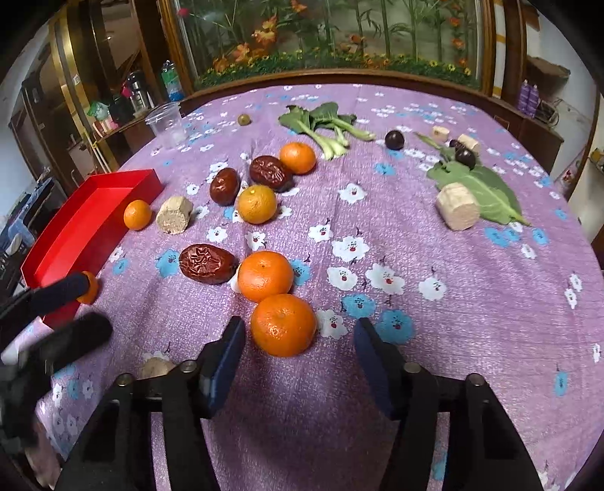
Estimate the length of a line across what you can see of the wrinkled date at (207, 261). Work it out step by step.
Actual size ≈ 2.7 cm
Opposite edges: (200, 282), (214, 245)
Size in the image = √((214 − 200)² + (282 − 245)²) = 40 px
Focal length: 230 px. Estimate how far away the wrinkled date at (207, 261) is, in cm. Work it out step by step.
Depth = focal length × actual size / size in the image = 230 × 2.7 / 40 = 15.5 cm
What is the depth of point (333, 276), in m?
0.15
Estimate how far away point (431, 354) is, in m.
0.11
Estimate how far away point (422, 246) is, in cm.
15.8
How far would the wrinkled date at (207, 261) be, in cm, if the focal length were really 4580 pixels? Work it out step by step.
Depth = focal length × actual size / size in the image = 4580 × 2.7 / 40 = 309.1 cm
